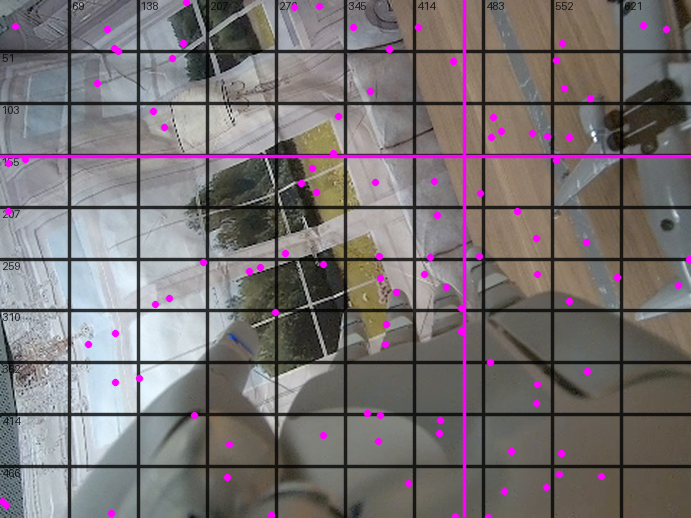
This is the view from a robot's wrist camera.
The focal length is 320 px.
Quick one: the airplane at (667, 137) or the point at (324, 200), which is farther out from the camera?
point at (324, 200)
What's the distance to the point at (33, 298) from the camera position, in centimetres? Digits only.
58.1
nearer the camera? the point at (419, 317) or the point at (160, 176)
point at (419, 317)
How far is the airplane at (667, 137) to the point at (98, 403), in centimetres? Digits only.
71.0
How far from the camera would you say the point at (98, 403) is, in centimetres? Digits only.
52.3
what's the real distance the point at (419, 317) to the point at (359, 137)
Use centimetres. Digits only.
29.4
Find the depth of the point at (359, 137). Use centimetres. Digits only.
55.1
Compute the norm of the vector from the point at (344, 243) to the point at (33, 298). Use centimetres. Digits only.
56.7
